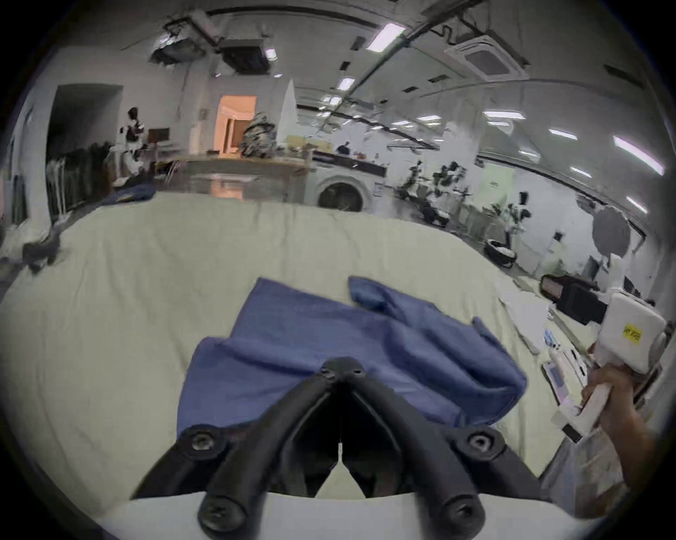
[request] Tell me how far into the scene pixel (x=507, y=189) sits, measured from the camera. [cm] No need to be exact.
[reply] About 333 centimetres.
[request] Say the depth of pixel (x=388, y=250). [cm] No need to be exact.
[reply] It's roughly 63 centimetres from the lens.
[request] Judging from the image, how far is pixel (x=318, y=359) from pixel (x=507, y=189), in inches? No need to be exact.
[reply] Just about 214 inches.
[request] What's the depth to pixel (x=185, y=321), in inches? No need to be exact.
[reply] Roughly 10 inches.
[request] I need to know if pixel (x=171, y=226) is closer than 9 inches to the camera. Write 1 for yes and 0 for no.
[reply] 0
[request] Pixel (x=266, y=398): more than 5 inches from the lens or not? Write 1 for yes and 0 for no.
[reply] 1
